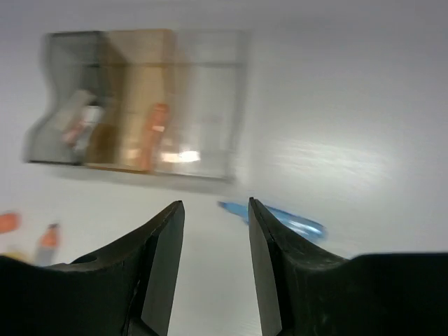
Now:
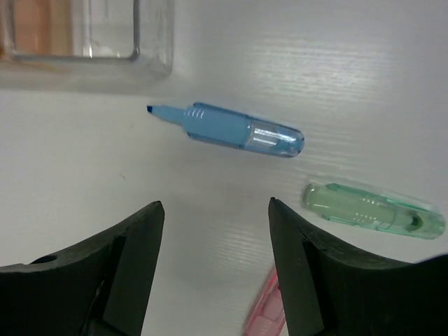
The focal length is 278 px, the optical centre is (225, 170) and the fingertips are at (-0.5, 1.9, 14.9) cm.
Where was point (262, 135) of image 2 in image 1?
[295, 226]
